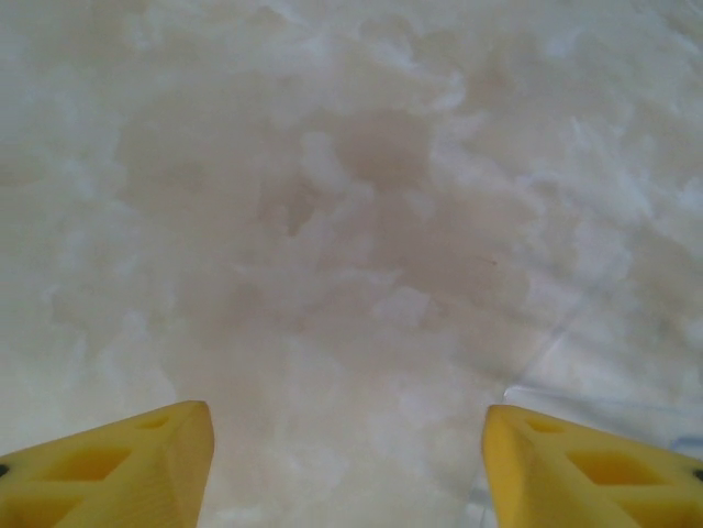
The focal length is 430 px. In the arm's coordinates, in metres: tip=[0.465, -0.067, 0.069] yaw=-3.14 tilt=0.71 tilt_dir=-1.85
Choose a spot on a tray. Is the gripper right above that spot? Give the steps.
Tray: pixel (626, 416)
Where the gripper would land: (310, 404)
Offset right in the picture ≈ 0.121 m
Offset up in the picture ≈ -0.006 m
Picture right, in the arm's axes = (cos(yaw), sin(yaw)) = (cos(-3.14), sin(-3.14)) = (-1.000, -0.002)
Picture up, in the arm's axes = (-sin(yaw), cos(yaw)) = (0.002, -1.000)
Move = offset right · picture right + offset up · picture up = 0.121 · (-1.000, -0.002) + (-0.006) · (0.002, -1.000) = (-0.121, 0.006) m
Goal = tip + move = (0.465, -0.067) + (-0.121, 0.006) = (0.344, -0.061) m
Distance to move = √((-0.121)² + 0.006²) = 0.121 m
Lined up (within 0.02 m)? 0.121 ≥ 0.02, so no
